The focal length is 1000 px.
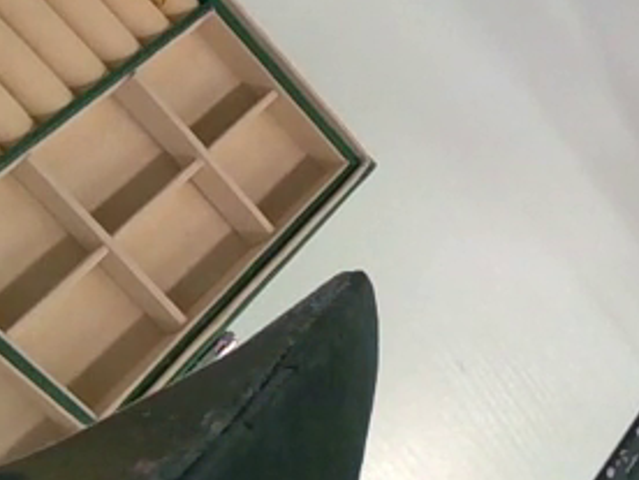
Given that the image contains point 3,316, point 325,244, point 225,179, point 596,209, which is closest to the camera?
point 3,316

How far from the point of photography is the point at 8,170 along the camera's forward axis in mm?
369

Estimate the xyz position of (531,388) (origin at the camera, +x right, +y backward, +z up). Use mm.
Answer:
(113, -526, -79)

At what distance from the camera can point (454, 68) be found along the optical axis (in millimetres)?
547

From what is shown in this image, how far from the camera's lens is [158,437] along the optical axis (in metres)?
0.093

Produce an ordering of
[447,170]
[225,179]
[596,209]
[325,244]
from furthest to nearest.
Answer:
1. [596,209]
2. [447,170]
3. [325,244]
4. [225,179]

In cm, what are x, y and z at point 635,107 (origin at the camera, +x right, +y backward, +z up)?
(20.3, -61.5, 8.5)

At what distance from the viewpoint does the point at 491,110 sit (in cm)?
55.3

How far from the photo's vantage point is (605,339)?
55.8 centimetres

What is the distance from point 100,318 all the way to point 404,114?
0.675ft

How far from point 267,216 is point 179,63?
6.9cm

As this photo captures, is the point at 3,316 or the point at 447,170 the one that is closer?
the point at 3,316

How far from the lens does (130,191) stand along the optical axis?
0.397m

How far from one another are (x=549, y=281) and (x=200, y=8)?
9.78 inches

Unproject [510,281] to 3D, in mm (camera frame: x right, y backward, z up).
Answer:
(104, -535, -23)

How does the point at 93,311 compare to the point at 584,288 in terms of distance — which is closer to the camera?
the point at 93,311

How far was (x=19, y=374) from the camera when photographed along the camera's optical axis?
0.356 m

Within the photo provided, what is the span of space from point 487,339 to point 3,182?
25.1 centimetres

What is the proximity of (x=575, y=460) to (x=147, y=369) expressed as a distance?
0.849ft

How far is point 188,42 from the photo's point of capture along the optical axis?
416 millimetres

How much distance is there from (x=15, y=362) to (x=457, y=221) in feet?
0.799

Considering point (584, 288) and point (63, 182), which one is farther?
point (584, 288)

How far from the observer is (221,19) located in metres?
0.421
